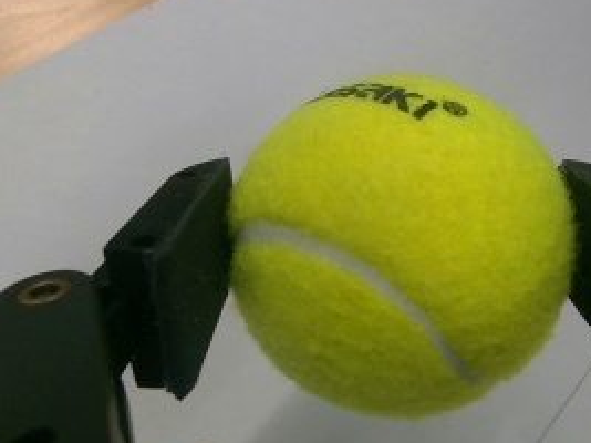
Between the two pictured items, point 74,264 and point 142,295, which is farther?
point 74,264

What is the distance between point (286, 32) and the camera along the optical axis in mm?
279

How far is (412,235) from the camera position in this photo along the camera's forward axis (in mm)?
75

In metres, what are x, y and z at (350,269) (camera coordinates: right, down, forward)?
(0.009, 0.008, 0.078)

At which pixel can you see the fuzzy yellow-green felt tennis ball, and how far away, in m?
[403,240], 0.075 m

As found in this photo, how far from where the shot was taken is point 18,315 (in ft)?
0.244

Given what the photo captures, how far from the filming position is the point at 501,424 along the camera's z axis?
0.174 metres

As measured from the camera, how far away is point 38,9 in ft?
1.066

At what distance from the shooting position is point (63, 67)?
27.0cm

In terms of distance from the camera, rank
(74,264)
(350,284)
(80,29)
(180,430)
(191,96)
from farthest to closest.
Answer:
(80,29), (191,96), (74,264), (180,430), (350,284)

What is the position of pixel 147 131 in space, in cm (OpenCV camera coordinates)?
(-7.1, -4.4, 24.7)

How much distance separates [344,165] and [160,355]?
4.4 centimetres

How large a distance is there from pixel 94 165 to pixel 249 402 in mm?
133

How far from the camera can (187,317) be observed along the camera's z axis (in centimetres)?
8.6

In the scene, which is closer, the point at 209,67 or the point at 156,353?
the point at 156,353

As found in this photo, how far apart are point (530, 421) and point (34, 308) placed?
6.88 inches

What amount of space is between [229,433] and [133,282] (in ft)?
0.389

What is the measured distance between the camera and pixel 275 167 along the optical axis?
0.091 m
